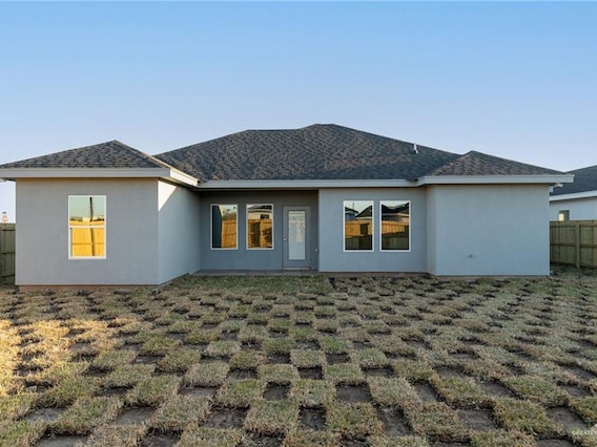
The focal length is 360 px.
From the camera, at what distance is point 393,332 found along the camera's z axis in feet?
17.3

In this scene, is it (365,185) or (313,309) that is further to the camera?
(365,185)

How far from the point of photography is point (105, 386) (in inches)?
137

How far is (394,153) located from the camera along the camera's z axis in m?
12.3

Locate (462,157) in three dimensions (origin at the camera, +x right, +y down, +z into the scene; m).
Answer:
(4.91, -1.96, 10.80)

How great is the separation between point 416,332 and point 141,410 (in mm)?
3736

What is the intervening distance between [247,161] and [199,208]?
225 centimetres

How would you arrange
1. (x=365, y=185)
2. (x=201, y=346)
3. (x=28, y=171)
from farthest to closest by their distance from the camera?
(x=365, y=185)
(x=28, y=171)
(x=201, y=346)

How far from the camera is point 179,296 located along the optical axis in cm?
786

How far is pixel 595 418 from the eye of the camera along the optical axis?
114 inches

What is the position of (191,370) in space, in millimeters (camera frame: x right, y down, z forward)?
(-1138, 1574, 3838)

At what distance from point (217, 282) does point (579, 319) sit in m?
7.69

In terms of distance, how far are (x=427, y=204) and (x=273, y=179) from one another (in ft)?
14.8

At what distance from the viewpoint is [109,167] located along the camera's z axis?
8.25m

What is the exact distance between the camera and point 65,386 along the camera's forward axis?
3430 millimetres

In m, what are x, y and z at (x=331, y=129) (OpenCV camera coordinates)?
(1.37, -3.90, 14.95)

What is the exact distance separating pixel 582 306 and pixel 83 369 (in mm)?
8271

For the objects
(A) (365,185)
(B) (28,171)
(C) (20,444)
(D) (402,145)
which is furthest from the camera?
(D) (402,145)

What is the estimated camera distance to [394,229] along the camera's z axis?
1060 cm

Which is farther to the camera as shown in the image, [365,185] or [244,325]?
[365,185]

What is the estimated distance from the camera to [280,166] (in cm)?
1161

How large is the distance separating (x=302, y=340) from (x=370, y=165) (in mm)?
7596
